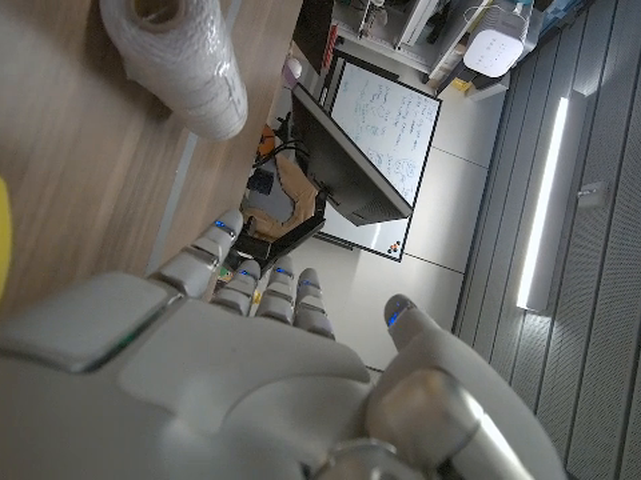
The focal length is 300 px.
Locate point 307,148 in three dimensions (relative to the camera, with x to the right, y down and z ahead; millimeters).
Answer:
(-33, -232, 819)

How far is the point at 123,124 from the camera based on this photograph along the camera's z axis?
0.17 m

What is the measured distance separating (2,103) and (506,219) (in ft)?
8.06

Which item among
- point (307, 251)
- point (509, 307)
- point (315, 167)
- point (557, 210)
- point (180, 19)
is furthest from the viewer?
point (307, 251)

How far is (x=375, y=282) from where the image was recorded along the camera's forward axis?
233.0 cm

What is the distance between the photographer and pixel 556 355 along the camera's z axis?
1463mm

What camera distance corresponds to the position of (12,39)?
108mm

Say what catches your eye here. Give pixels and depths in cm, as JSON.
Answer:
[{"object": "white ribbed cylinder", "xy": [178, 60], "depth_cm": 13.6}]

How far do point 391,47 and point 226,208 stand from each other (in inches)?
88.00

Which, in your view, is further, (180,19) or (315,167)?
(315,167)

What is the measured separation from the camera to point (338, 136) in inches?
25.86

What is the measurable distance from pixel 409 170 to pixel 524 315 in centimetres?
112.8

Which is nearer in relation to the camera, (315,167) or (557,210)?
(315,167)

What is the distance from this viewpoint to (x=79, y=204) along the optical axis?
0.517 ft

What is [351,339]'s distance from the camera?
2.29 meters

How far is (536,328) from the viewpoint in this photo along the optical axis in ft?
5.32

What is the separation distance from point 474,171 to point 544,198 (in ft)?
2.71

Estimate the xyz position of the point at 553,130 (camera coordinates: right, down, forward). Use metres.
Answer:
(1.406, -0.613, 1.741)
